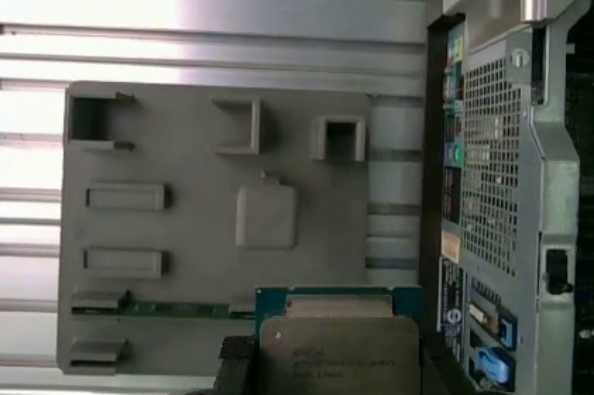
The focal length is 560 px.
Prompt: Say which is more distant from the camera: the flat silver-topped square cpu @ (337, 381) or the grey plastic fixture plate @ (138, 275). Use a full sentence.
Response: Of the flat silver-topped square cpu @ (337, 381) and the grey plastic fixture plate @ (138, 275), the one sitting further away is the grey plastic fixture plate.

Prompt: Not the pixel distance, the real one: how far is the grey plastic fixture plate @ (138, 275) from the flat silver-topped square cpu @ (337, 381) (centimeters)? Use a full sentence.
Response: distance from the grey plastic fixture plate @ (138, 275) to the flat silver-topped square cpu @ (337, 381) is roughly 27.2 centimeters

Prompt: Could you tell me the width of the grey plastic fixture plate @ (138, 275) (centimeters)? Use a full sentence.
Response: The grey plastic fixture plate @ (138, 275) has a width of 21.6 centimeters.

